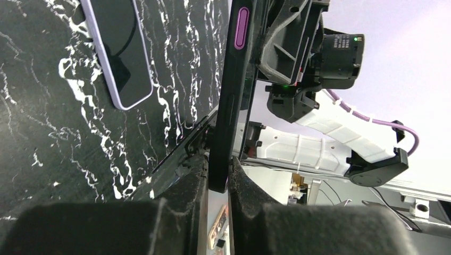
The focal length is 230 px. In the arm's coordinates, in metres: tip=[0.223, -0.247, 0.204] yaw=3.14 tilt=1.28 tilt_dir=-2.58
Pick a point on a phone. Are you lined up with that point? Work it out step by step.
Phone: pixel (113, 22)
Where the gripper would land, going straight down: (25, 125)
Offset right in the picture ≈ 0.115 m
Offset up in the picture ≈ 0.098 m
Picture right, in the arm's axes = (cos(yaw), sin(yaw)) = (cos(3.14), sin(3.14)) = (-1.000, 0.002)
Picture up, in the arm's axes = (-sin(yaw), cos(yaw)) = (-0.002, -1.000)
Move = offset right · picture right + offset up · picture up = 0.115 · (-1.000, 0.002) + 0.098 · (-0.002, -1.000) = (-0.115, -0.098) m
New position = tip + move = (0.223, -0.247) + (-0.115, -0.098) = (0.108, -0.345) m
Distance to move = √((-0.115)² + (-0.098)²) = 0.151 m
Lined up (within 0.02 m)? 0.151 ≥ 0.02, so no
